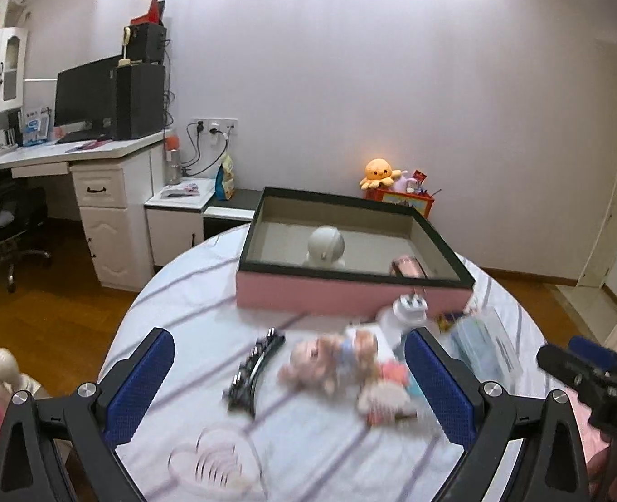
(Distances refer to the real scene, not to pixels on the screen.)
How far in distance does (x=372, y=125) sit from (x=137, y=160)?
1.19 metres

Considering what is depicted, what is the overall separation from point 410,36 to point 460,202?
1057 millimetres

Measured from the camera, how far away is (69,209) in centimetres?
149.8

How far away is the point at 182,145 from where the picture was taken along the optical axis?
1.37 m

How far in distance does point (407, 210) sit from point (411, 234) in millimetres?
46

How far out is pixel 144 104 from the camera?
102.5 centimetres

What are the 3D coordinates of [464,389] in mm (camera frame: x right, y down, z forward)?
(47, 41, 66)

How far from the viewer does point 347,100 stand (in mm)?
1301

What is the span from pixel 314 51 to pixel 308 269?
1356mm

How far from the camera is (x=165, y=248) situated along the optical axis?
1273 millimetres

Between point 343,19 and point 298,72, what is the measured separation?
1.314ft

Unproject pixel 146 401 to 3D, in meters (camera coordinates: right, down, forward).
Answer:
(-0.053, 0.051, 0.072)

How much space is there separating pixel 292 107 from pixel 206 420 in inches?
56.50

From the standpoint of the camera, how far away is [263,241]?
1.362 ft

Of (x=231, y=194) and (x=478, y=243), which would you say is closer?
(x=231, y=194)

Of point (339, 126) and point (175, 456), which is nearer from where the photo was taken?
point (175, 456)

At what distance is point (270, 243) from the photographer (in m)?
0.41

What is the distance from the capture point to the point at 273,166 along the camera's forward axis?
1474 mm

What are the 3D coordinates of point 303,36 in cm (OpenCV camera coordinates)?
(-0.4, -108.9, 111.3)

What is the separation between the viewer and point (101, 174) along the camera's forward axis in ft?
2.94

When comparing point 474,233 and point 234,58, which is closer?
point 234,58

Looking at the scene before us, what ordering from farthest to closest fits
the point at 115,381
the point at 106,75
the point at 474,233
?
the point at 474,233 → the point at 106,75 → the point at 115,381

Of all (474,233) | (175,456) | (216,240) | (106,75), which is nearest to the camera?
(175,456)
